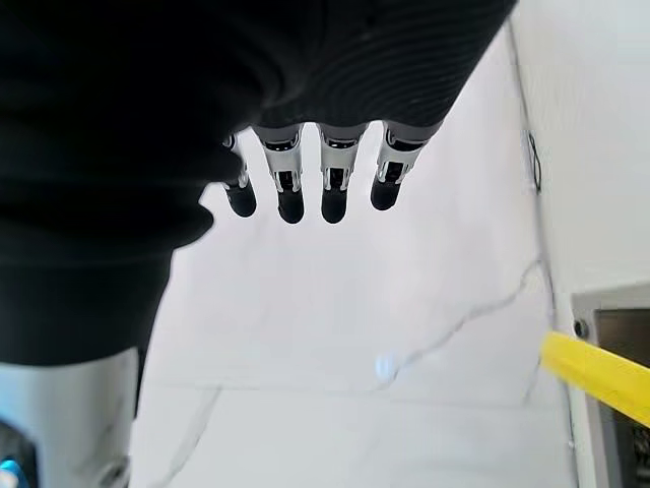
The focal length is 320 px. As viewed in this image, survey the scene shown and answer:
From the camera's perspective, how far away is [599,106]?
352mm

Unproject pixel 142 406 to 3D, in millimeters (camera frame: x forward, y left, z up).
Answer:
(855, 441, -389)

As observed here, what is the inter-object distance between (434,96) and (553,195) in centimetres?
59.9

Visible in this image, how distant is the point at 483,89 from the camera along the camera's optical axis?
0.63m

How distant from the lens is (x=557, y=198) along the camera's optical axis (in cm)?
51.9

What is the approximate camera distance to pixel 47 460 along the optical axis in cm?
5.6

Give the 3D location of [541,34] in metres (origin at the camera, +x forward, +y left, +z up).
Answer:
(0.541, -0.401, 0.388)

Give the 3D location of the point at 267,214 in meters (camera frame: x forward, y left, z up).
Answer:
(0.775, 0.099, 0.112)

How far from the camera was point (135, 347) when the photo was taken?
0.202ft

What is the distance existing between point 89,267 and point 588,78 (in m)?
0.54

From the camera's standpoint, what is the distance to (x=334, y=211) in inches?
7.75

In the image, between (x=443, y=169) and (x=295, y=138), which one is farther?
(x=443, y=169)

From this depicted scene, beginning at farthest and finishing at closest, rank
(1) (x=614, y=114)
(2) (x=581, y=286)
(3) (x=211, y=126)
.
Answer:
(2) (x=581, y=286), (1) (x=614, y=114), (3) (x=211, y=126)

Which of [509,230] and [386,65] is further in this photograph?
[509,230]

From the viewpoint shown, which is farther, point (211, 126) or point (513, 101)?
point (513, 101)

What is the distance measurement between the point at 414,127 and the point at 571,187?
0.50m

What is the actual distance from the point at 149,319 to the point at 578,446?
630 mm

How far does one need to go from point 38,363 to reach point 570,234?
0.60 metres

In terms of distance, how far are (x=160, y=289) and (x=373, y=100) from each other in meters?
0.07

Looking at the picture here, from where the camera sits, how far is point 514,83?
1.995 feet

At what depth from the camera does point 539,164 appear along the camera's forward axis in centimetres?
57.4

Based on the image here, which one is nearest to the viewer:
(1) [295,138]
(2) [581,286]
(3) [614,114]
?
(1) [295,138]

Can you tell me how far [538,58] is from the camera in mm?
568
